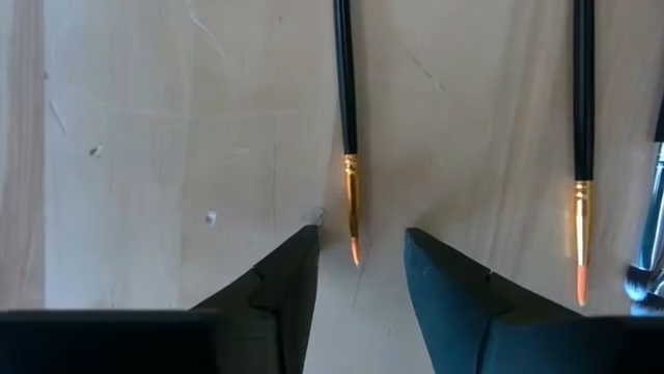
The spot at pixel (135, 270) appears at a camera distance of 94 mm.
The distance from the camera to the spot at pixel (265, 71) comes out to 84 mm.
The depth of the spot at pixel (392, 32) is 83 mm.
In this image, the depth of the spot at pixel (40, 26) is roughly 81 mm.
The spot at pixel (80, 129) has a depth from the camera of 86 mm.
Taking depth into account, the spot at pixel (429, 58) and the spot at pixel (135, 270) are 98 mm apart.
